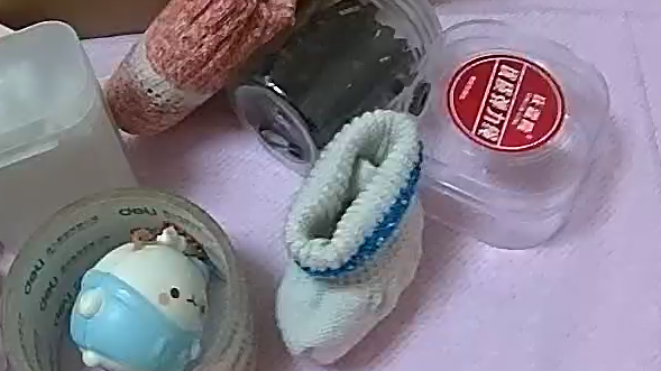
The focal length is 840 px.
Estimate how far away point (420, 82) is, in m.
0.32
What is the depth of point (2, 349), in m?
0.30
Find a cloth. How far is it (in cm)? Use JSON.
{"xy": [357, 213], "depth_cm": 25.8}
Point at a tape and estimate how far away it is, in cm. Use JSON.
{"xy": [64, 248], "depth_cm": 29.7}
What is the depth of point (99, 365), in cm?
28.1
